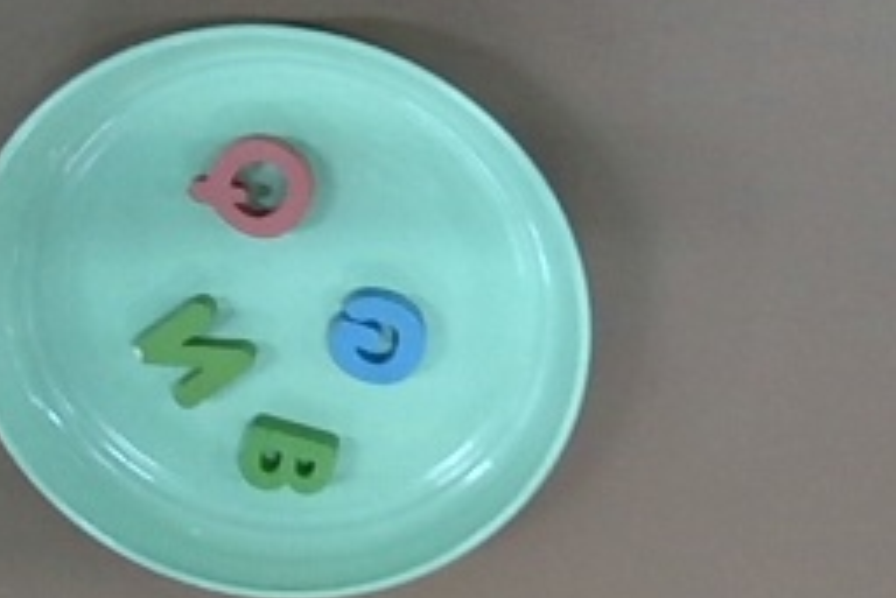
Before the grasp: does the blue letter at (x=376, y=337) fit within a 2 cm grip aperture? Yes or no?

No.

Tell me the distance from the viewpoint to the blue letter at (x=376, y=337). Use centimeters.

45 cm.

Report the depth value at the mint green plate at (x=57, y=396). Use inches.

18 in.

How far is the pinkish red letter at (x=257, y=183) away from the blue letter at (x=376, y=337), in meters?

0.06 m.

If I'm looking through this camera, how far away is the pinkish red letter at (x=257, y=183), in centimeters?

43 cm.

